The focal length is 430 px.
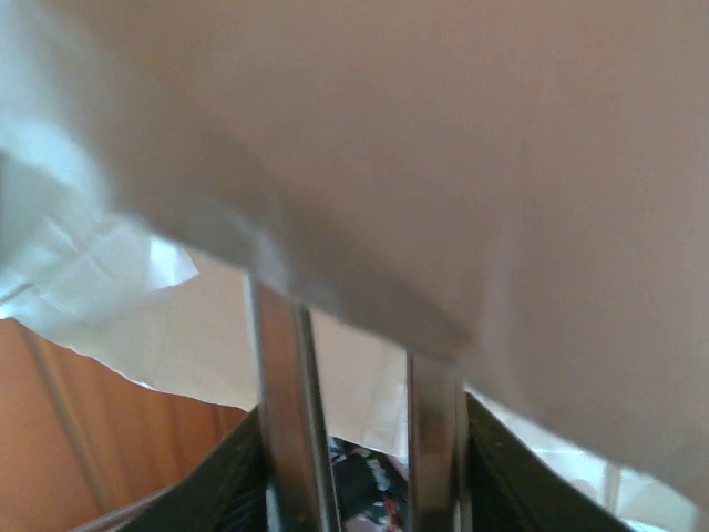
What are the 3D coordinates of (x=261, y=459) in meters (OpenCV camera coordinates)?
(-0.015, 0.030, 0.069)

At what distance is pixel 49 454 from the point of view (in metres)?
0.617

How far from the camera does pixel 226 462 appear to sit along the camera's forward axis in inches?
2.51

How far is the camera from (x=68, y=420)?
0.611 meters

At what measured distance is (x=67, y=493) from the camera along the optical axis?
0.662 m

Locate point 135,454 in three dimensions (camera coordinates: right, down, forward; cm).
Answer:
(-36.3, 30.4, 70.3)

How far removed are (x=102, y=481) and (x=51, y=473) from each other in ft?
0.265

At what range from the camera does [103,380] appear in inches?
24.24

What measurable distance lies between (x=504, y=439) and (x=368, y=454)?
49.5cm

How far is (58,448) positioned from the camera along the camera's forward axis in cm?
62.1

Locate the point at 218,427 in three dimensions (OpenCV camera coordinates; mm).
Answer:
(-250, 286, 783)

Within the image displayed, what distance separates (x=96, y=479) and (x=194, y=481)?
2.604ft

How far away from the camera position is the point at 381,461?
0.519m

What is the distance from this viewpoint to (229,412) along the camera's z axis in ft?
2.575

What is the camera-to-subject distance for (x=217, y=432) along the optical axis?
78.7 centimetres

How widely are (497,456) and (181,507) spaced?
44 mm
